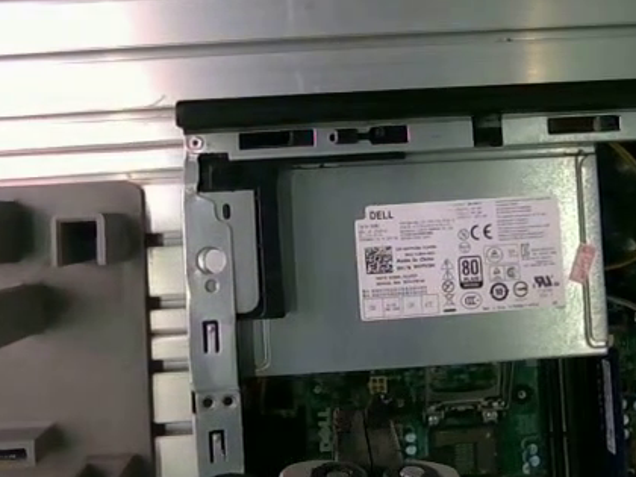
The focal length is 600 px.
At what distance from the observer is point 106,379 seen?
0.381 meters

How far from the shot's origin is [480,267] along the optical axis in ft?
0.740

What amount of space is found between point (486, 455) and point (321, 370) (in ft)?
0.634

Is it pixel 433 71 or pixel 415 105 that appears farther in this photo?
pixel 433 71

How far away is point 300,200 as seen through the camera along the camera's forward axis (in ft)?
0.733

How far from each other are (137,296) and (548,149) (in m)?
0.264

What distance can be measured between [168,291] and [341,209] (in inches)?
7.70

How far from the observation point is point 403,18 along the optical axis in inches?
14.91

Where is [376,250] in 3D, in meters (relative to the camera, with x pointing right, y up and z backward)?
(0.022, -0.004, -0.225)

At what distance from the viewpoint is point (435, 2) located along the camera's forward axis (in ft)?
1.242

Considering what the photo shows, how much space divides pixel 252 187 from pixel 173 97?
0.638 ft

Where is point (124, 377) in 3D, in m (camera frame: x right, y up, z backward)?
(-0.120, -0.086, -0.381)

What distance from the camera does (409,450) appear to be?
14.37 inches

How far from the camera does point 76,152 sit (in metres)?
0.382

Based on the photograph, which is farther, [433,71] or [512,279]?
[433,71]

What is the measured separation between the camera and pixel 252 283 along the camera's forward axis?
21.3cm

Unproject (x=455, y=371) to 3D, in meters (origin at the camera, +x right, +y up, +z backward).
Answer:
(0.083, -0.080, -0.368)

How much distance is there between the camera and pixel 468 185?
0.224m

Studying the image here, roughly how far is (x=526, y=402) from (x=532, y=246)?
0.180 m

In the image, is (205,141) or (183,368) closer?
(205,141)

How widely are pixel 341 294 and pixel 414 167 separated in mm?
55
